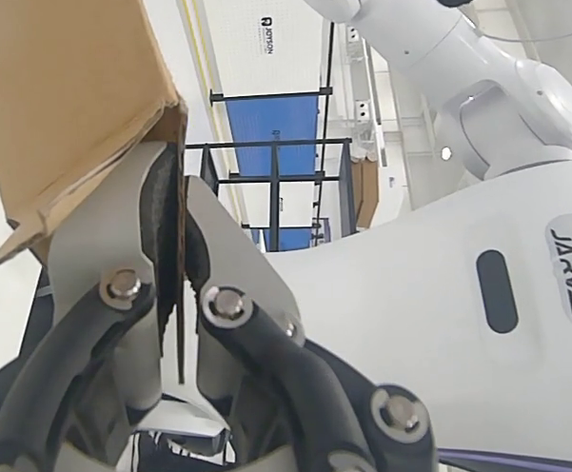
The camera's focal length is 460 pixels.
I'd like the distance from the camera to the spot at (x=439, y=331).
Answer:
43.1 cm
Does the spot at (x=261, y=410) or the spot at (x=475, y=148) sit farther from the camera?
Answer:
the spot at (x=475, y=148)
is the spot at (x=219, y=30) more distant from the lens than the spot at (x=224, y=297)
(Y/N)
Answer:
Y
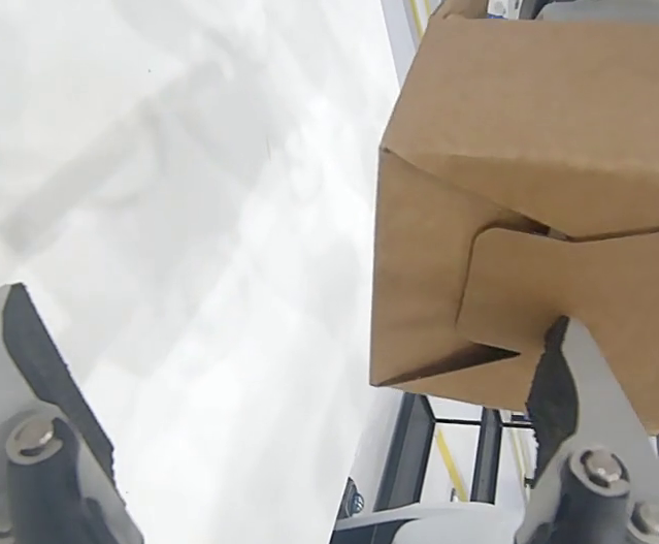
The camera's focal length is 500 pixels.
I'd like the distance from the camera to the spot at (x=145, y=443).
Answer:
24.2 cm
Does the spot at (x=494, y=518) or the spot at (x=220, y=32) sit farther from the camera?
Answer:
the spot at (x=494, y=518)
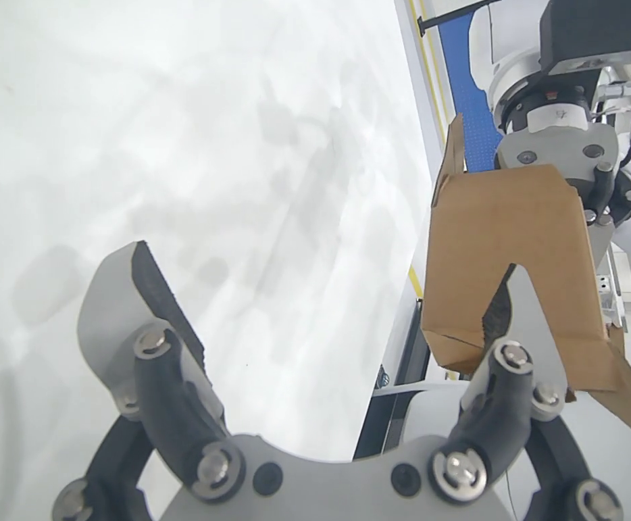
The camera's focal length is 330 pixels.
I'd like the distance from the camera to the carton at (x=503, y=241).
Answer:
16.2 cm
Does the spot at (x=455, y=286) or the spot at (x=187, y=309) sit farther from the camera?
Answer:
the spot at (x=187, y=309)
